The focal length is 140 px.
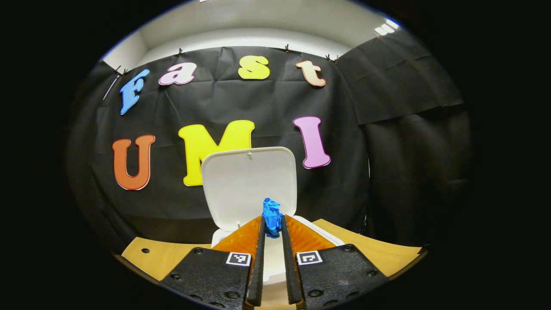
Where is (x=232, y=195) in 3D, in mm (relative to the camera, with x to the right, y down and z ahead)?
(-76, 79, 241)

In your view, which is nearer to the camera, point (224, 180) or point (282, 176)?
point (224, 180)

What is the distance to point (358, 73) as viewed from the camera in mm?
654

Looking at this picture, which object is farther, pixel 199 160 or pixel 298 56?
pixel 298 56

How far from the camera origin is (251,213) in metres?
0.256

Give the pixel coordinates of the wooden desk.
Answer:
(163, 256)

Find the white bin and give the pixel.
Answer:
(331,237)

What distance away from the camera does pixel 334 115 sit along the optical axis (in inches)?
28.35

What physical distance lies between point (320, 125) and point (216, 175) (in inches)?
25.26

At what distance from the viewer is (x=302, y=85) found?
2.393 feet

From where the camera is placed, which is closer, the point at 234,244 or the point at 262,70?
the point at 234,244

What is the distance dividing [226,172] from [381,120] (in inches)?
35.34

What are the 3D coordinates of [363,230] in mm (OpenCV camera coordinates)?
(678, 615, 731)

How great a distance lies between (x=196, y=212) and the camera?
0.452 m

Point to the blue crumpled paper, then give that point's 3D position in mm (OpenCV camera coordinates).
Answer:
[271, 217], at (-2, 71, 133)

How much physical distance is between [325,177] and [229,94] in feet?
2.260

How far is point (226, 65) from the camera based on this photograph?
0.582 meters

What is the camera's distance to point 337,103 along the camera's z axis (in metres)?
0.731

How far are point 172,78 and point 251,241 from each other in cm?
84.8

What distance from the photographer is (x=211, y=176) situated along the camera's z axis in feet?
0.738
